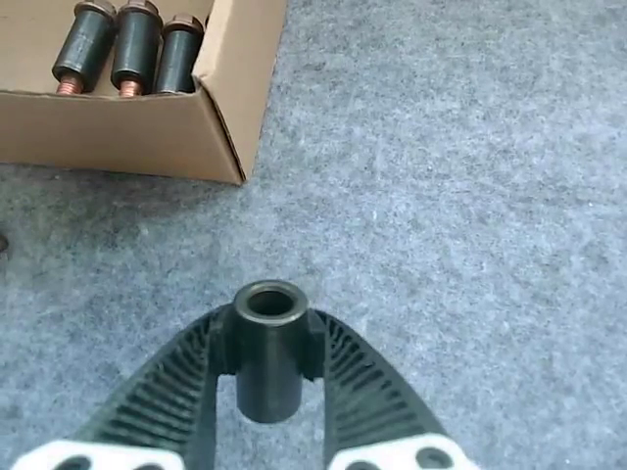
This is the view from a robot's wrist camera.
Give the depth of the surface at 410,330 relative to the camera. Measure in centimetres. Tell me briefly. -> Somewhere near 16.0 centimeters.
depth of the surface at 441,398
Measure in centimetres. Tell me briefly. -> Roughly 15.2 centimeters from the viewpoint.
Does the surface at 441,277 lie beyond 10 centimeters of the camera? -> Yes.
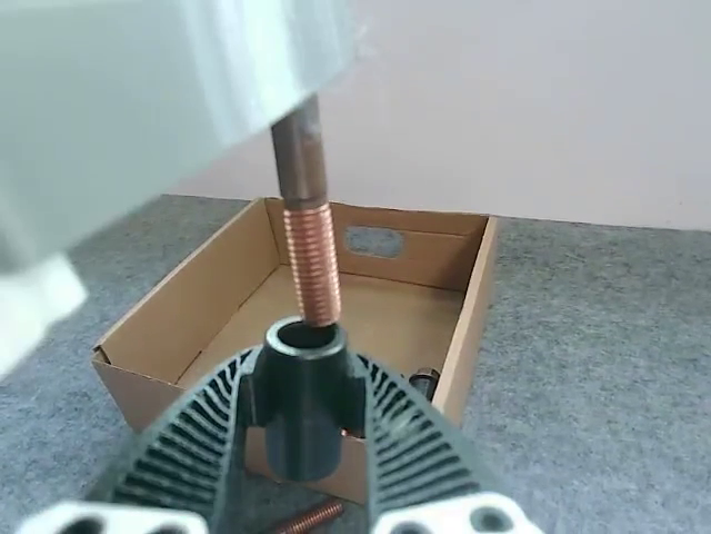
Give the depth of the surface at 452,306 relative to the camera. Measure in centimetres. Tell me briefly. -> Somewhere near 35.3 centimeters.
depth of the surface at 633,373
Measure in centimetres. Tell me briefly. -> Roughly 29.5 centimeters from the viewpoint.
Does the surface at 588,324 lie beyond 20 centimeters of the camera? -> Yes.
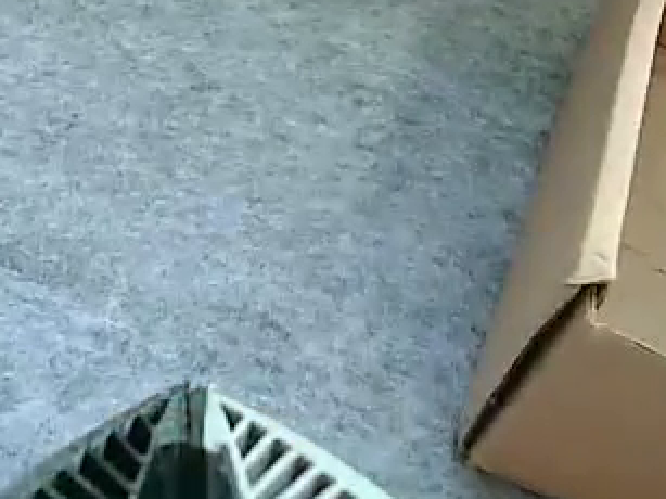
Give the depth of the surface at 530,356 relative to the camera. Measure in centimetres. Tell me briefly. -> Somewhere near 18.4 centimeters.
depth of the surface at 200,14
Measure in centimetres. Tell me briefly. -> Roughly 27.4 centimeters from the viewpoint.
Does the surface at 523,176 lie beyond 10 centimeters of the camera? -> Yes.
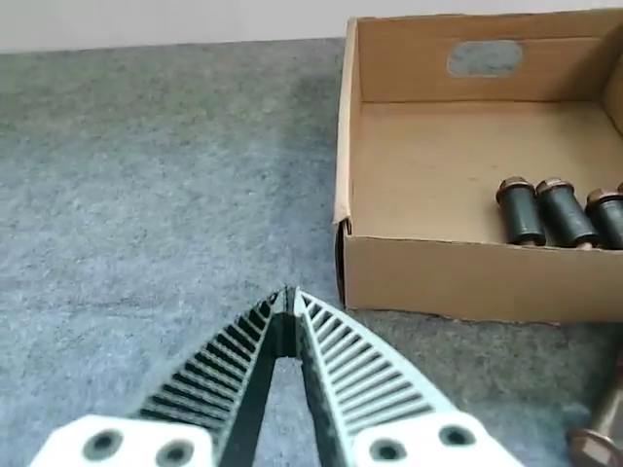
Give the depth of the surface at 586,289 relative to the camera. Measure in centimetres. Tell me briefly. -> Somewhere near 17.6 centimeters.
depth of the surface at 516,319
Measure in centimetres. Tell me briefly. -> Roughly 20.2 centimeters from the viewpoint.
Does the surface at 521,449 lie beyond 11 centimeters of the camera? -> Yes.
